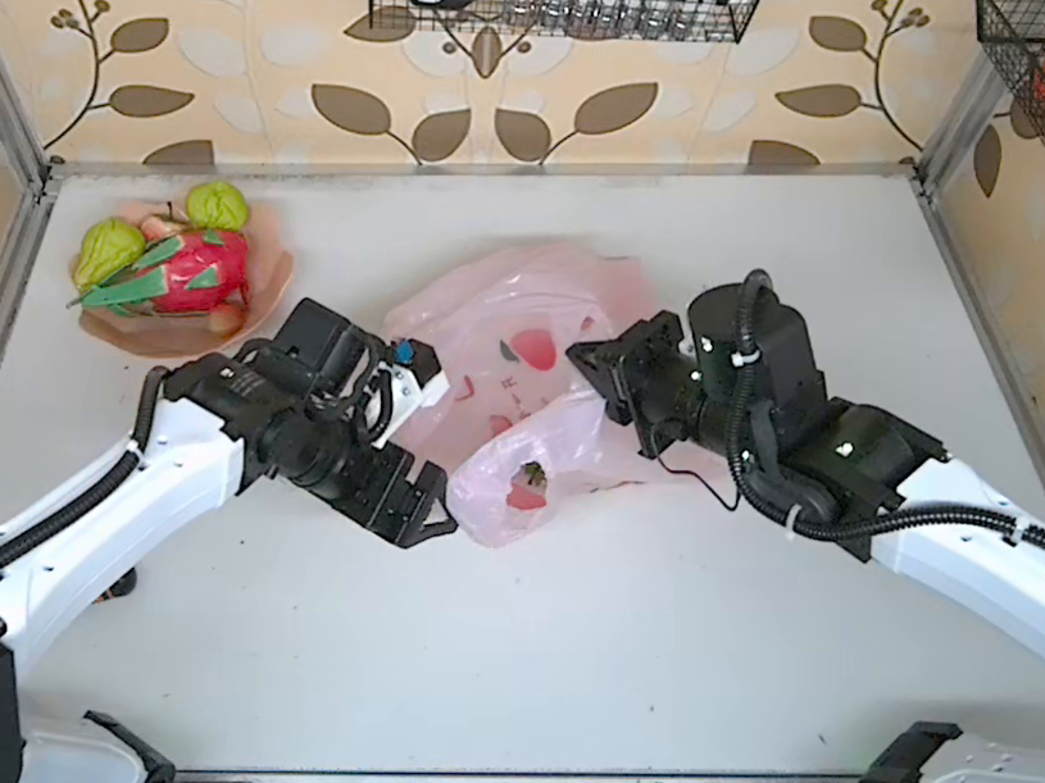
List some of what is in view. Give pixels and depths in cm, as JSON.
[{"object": "green wrinkled fruit back", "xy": [218, 205], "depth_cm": 106.8}, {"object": "red dragon fruit", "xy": [200, 269], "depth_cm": 101.3}]
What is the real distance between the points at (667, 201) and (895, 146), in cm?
30.9
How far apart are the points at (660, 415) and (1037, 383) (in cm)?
66.6
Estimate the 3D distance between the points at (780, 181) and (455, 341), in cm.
57.0
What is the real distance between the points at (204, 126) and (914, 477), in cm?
92.0
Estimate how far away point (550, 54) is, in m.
1.132
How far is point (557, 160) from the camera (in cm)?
126.0
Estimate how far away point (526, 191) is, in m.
1.234
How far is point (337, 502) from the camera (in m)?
0.726
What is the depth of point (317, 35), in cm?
110.3
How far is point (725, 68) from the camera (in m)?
1.142
